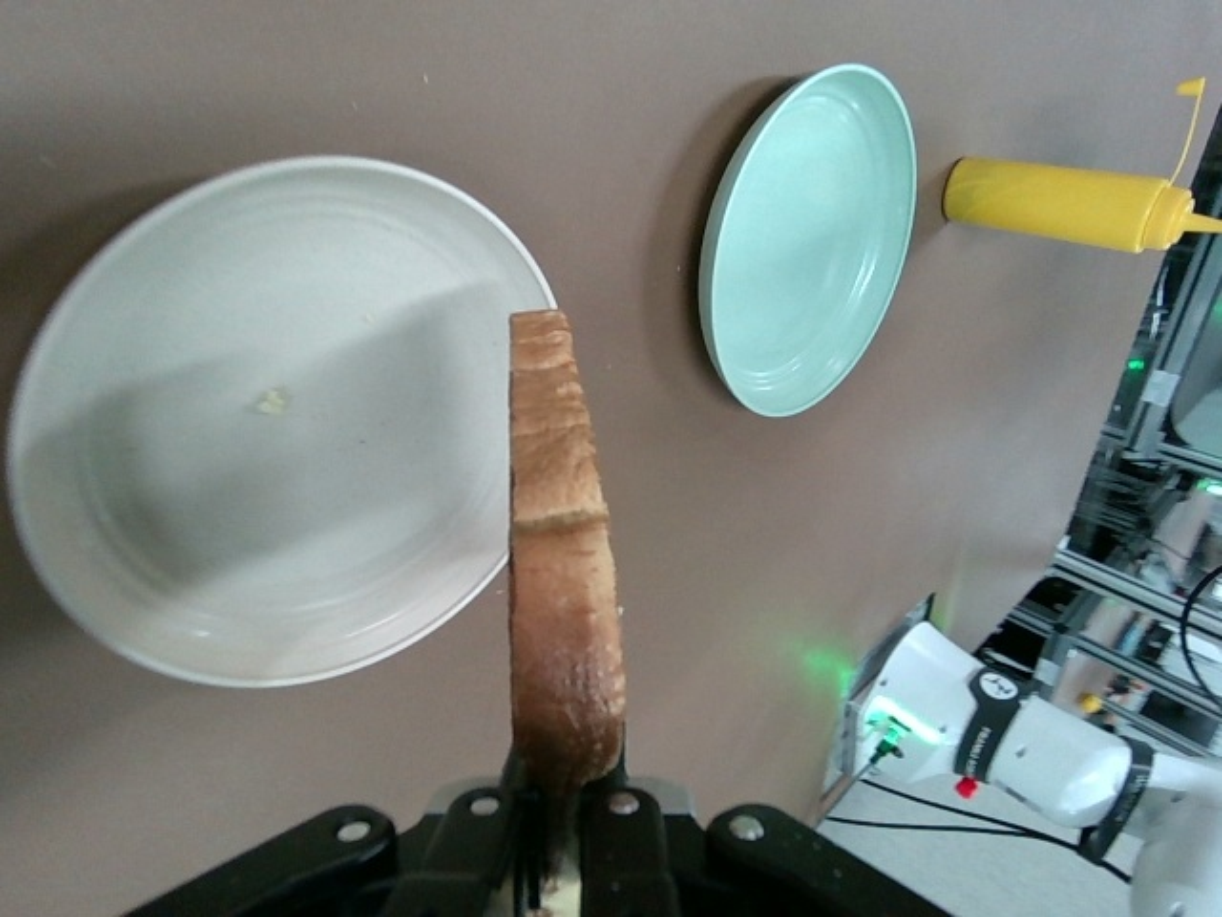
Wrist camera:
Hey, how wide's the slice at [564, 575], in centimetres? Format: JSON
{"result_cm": 1.6}

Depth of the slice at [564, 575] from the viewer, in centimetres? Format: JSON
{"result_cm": 12.1}

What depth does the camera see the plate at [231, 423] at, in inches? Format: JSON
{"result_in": 9.9}

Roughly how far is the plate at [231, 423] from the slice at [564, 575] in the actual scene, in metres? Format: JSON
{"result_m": 0.184}

